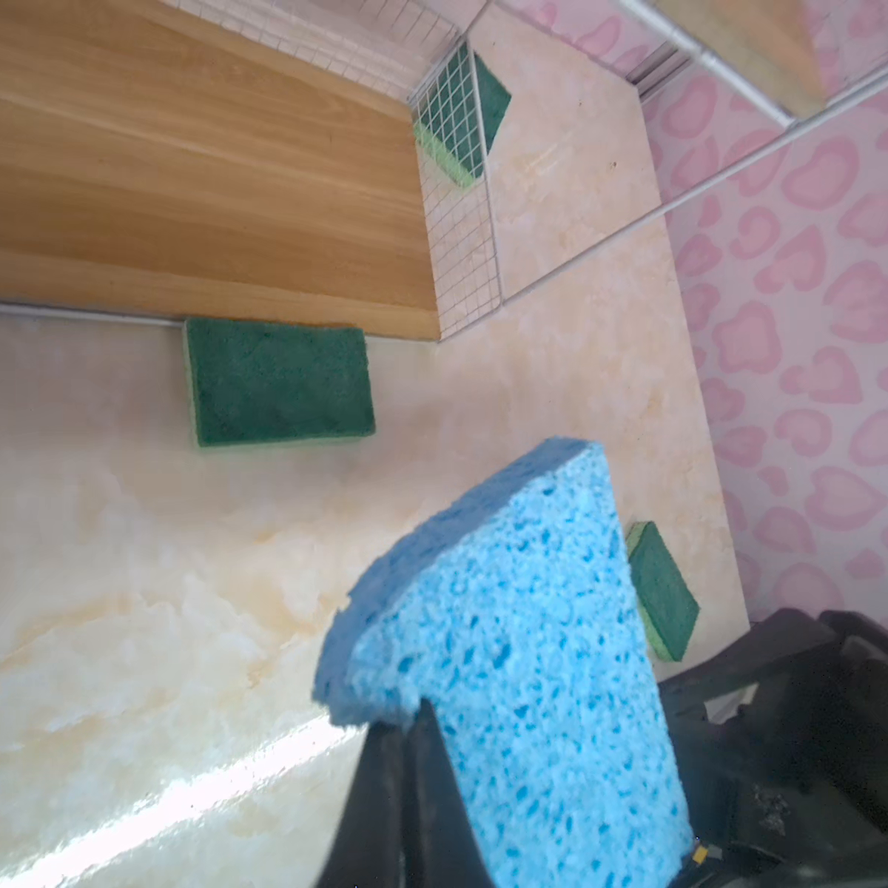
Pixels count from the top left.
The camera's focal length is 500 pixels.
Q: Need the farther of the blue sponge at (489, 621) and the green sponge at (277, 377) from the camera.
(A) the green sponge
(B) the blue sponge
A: A
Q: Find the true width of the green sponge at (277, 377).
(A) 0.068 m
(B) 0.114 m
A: A
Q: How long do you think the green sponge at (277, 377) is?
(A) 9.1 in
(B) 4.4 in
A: B
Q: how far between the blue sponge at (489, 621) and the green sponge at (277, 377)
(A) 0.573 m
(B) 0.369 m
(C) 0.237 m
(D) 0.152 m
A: C
